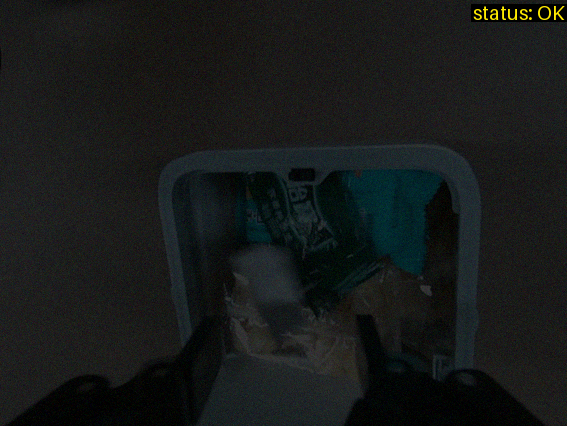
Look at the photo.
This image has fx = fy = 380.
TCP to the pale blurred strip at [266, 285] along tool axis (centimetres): 3.6
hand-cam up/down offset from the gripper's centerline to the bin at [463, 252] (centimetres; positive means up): 3.7
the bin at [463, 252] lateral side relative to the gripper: right
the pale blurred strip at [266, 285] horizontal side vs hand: left
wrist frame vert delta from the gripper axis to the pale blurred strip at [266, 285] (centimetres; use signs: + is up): 0.8
